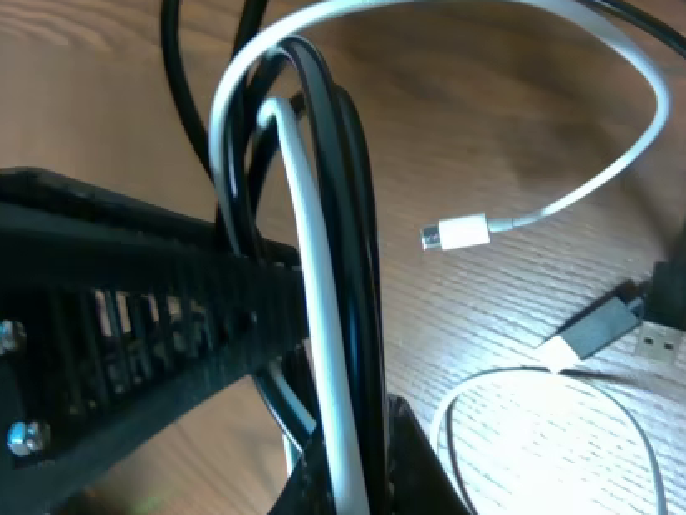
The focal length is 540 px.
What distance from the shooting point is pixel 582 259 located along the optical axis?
0.204 m

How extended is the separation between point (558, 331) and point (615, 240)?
42 millimetres

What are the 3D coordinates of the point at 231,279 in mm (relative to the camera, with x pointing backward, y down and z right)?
(-121, 5, -25)

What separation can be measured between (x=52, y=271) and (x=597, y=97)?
0.607 ft

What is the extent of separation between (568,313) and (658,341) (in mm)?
32

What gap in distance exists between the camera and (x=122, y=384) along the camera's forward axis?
0.112 m

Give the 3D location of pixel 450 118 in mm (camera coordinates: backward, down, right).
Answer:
(-231, -60, 46)

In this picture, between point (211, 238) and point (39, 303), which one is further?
point (211, 238)

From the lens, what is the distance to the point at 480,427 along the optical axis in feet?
0.776

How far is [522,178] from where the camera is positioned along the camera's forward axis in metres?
0.215

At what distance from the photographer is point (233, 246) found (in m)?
0.136

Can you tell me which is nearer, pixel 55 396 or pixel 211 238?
pixel 55 396

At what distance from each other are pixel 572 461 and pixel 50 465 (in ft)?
0.619

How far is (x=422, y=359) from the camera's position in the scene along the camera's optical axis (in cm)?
25.2

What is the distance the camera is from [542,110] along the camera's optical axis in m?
0.207

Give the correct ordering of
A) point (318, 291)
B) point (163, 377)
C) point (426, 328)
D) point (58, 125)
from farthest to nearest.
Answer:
point (58, 125)
point (426, 328)
point (163, 377)
point (318, 291)

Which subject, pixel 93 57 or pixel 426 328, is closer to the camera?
pixel 426 328

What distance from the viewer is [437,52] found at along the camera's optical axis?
0.761 feet

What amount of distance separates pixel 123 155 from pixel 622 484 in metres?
0.361

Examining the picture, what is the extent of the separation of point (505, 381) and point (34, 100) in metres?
0.450

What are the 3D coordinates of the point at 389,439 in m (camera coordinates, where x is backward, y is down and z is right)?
(-0.083, 0.028, 0.007)

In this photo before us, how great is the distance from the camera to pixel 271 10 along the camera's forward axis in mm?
289

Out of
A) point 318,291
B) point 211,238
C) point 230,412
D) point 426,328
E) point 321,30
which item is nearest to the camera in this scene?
point 318,291
